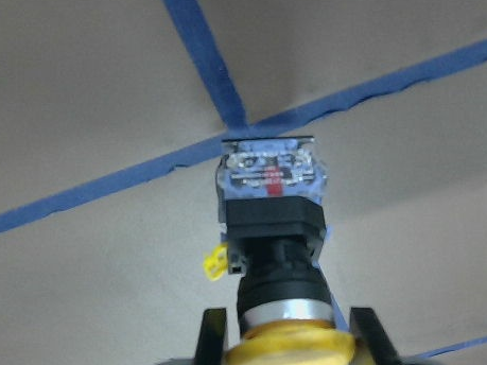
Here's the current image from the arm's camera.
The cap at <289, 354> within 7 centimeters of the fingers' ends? Yes
